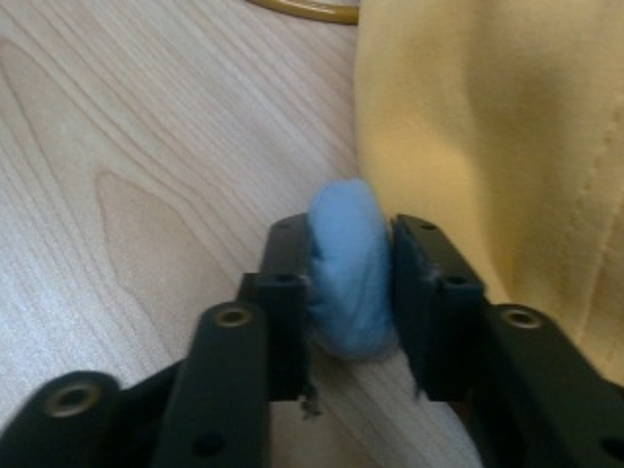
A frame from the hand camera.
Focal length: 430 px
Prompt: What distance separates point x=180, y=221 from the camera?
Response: ~11.7 centimetres

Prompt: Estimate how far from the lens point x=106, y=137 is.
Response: ~12.4 centimetres

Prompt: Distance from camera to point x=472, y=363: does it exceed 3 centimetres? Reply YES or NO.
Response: YES

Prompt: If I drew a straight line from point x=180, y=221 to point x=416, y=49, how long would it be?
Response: ~7.9 centimetres

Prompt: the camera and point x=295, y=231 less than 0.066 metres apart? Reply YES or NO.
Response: NO

